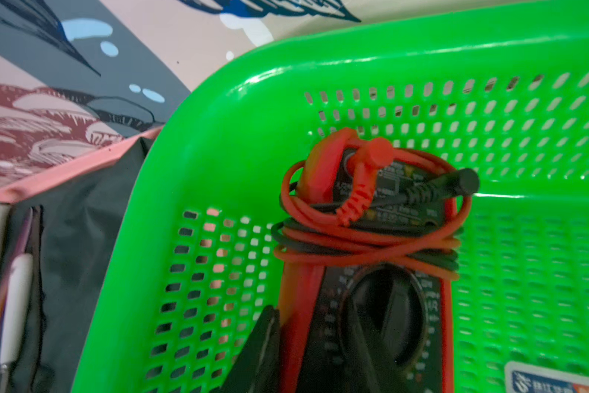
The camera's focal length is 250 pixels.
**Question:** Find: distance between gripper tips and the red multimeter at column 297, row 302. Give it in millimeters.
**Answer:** 20 millimeters.

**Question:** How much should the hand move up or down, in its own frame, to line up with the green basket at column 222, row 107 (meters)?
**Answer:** Up 0.063 meters.

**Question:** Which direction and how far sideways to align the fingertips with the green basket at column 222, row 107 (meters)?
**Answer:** Left 0.039 meters.

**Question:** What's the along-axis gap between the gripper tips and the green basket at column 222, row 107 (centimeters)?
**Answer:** 4.7 centimeters.

